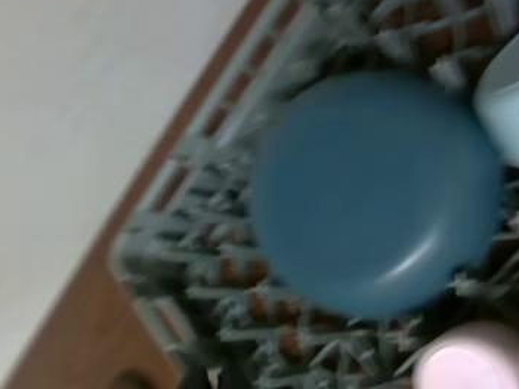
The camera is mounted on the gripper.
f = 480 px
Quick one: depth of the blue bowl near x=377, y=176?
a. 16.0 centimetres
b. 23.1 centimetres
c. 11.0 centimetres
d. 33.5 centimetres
d
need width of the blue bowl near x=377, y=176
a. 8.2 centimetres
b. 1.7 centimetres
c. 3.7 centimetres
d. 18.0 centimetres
d
